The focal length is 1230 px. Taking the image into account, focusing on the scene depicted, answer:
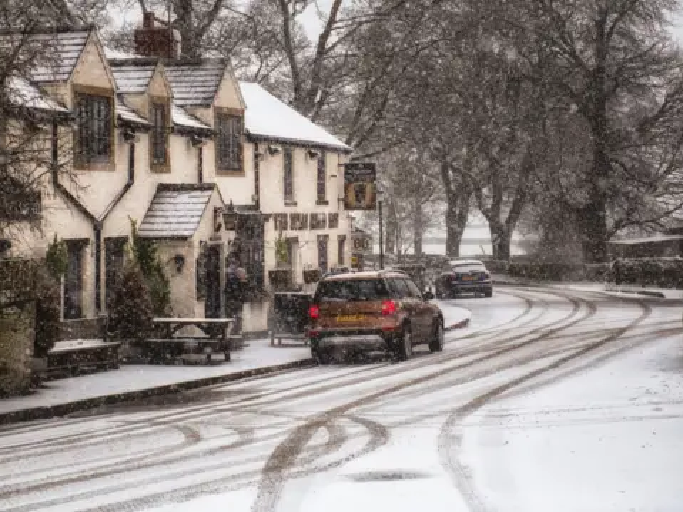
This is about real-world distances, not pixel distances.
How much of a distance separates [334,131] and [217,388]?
39.9 m

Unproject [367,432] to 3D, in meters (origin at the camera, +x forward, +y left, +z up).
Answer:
(14.57, -0.30, -2.09)

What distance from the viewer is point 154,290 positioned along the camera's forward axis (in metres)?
28.2

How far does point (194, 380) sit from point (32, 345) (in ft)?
9.79

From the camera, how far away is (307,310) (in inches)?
1150

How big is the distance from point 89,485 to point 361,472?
2.57m

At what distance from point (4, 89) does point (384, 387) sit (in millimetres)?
7527

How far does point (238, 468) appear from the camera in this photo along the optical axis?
1221 centimetres

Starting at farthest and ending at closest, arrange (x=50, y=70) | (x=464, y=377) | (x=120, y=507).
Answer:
1. (x=50, y=70)
2. (x=464, y=377)
3. (x=120, y=507)

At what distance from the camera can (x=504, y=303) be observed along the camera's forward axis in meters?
47.1

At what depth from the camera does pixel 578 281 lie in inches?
2424

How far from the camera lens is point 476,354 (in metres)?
25.8

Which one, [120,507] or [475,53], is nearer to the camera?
[120,507]

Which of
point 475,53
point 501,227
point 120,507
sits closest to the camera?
point 120,507

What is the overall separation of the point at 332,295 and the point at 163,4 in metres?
29.0

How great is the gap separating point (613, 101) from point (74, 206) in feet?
130

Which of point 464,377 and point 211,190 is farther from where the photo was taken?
point 211,190

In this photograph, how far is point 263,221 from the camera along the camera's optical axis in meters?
34.2

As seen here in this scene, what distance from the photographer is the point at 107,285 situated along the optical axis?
1070 inches

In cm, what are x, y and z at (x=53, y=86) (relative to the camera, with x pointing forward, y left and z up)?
(2523, 593, 349)

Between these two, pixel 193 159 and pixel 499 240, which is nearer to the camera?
pixel 193 159

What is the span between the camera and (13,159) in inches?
730

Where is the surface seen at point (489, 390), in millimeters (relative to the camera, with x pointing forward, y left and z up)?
(18957, -2267, -2051)
